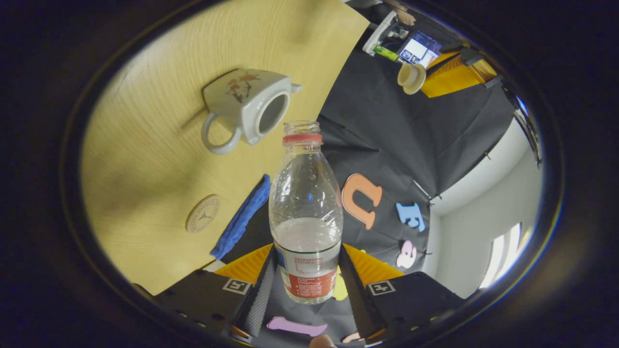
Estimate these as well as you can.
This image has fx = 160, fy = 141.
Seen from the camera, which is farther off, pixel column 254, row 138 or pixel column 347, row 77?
Pixel column 347, row 77.
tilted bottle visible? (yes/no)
Yes.
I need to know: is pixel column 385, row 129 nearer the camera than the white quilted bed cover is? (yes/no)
I can't tell, because I don't see any white quilted bed cover.
